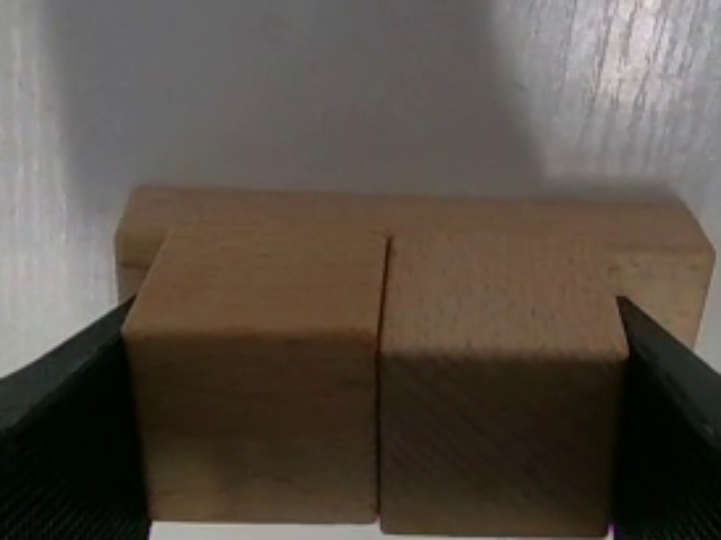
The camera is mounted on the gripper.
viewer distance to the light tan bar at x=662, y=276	152 mm
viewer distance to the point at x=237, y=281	132 mm
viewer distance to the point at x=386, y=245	141 mm
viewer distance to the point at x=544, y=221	156 mm
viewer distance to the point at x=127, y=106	152 mm
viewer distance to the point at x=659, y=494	109 mm
